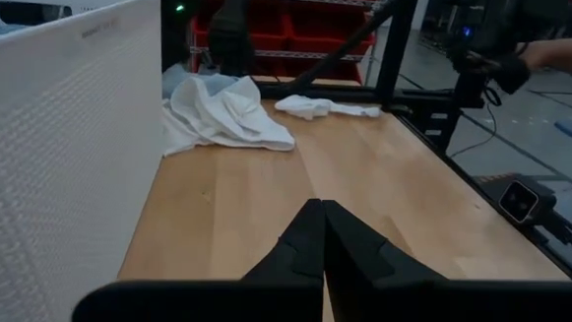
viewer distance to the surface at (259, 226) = 36.3 cm
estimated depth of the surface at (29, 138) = 13.7 cm
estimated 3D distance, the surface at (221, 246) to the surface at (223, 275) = 3.7 cm
